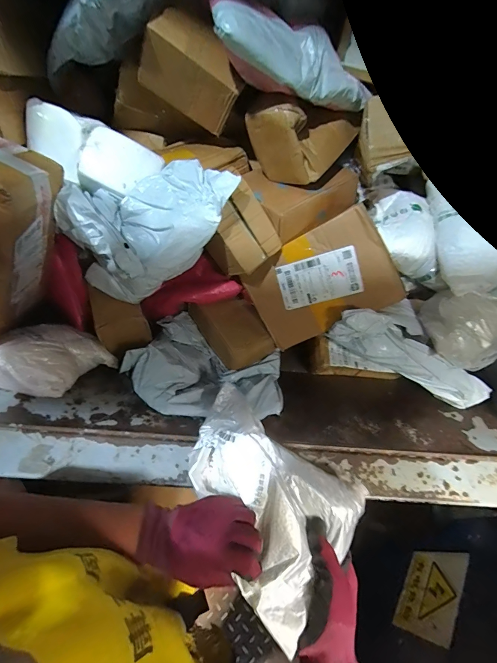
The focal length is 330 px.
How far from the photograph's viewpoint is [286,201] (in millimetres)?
531

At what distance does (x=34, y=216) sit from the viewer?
0.44m

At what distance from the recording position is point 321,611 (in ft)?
1.07

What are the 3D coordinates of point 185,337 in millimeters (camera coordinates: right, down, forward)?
(-119, 13, 625)

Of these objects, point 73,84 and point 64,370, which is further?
point 73,84

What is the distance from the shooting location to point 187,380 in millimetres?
541

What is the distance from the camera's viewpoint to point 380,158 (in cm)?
49.7

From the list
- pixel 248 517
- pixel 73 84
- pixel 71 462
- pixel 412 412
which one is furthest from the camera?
pixel 73 84

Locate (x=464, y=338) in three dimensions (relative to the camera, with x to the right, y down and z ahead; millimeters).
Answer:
(332, 12, 505)

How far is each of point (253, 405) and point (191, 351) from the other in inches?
6.44

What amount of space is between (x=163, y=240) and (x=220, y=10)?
0.917 feet

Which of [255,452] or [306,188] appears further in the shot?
[306,188]

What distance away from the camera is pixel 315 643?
12.26 inches

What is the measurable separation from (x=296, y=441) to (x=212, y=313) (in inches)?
10.67

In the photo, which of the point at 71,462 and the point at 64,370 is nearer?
the point at 71,462

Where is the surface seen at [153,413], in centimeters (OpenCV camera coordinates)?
(-14.7, 12.9, 51.4)

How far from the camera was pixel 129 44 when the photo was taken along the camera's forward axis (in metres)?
0.51

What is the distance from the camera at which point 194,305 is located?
60.5cm

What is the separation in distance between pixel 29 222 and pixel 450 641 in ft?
2.86

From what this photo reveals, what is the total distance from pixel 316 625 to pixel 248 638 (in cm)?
91.3

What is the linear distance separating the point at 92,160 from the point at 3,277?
8.90 inches

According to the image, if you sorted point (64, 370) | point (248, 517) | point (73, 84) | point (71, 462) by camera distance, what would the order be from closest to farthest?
point (248, 517) < point (71, 462) < point (64, 370) < point (73, 84)

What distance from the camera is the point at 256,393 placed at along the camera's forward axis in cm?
53.0
